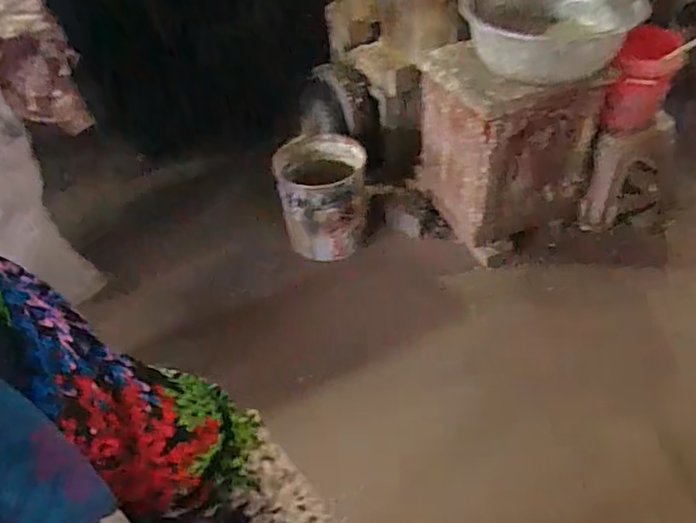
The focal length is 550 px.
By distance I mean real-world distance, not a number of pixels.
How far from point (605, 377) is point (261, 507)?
1.415 metres

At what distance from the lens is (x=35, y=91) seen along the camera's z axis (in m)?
1.330

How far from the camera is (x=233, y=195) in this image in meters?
1.792

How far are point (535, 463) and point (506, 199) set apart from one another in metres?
0.747

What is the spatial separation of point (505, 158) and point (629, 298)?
585 mm

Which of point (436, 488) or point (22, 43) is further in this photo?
point (436, 488)

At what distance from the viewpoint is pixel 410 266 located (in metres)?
1.706

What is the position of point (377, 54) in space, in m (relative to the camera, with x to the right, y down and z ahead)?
(0.100, -0.716, 1.915)

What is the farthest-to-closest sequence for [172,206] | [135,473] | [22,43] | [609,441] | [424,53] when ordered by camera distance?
[172,206]
[424,53]
[609,441]
[22,43]
[135,473]

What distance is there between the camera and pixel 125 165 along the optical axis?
176.0 cm

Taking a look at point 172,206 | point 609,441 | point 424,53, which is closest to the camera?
point 609,441

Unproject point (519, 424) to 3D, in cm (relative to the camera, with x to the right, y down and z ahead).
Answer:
(45.8, 43.5, 147.9)

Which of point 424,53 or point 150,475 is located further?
point 424,53

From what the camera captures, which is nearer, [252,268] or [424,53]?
[424,53]

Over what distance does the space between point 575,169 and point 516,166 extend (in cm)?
22.0

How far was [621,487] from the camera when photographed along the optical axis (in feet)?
4.509

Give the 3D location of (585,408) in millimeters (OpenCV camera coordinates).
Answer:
(636, 393, 1484)

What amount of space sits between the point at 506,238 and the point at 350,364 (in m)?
0.629

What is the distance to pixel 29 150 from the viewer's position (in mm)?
1591

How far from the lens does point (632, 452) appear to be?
4.620ft

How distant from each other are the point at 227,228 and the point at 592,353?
3.858 ft

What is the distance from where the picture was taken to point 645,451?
140.2cm

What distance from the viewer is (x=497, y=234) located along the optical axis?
1.736 metres
